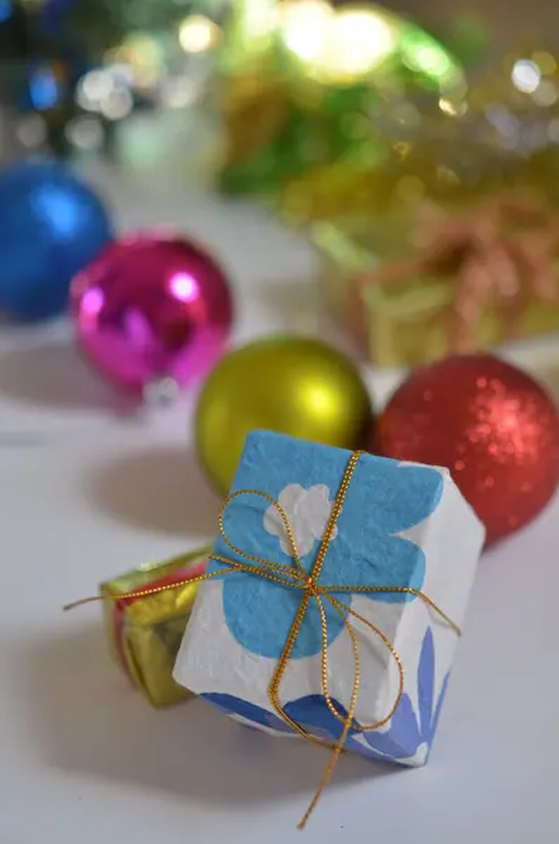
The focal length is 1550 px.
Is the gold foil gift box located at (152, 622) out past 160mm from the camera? Yes
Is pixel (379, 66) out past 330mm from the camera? Yes
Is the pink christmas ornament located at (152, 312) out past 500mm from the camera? No
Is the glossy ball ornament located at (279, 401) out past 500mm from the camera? No
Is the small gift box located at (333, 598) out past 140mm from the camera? Yes
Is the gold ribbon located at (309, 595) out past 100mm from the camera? Yes
